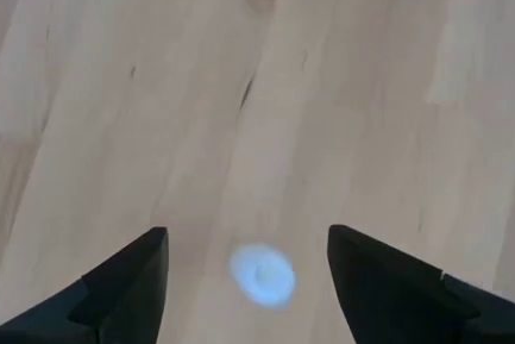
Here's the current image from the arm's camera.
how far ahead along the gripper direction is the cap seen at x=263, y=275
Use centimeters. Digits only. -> 15.1
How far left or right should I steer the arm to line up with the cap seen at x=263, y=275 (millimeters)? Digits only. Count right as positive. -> 26
